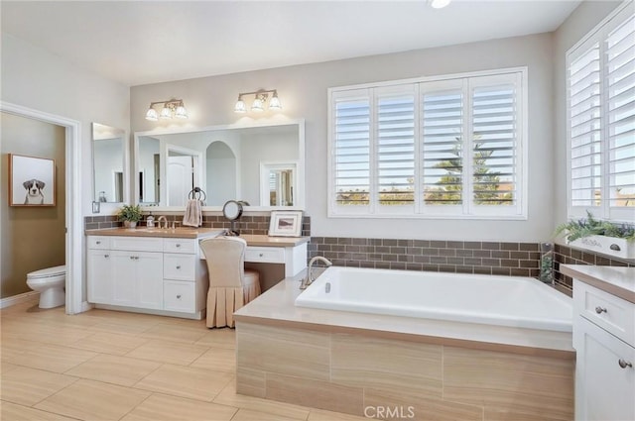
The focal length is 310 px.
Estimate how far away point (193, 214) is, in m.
3.551
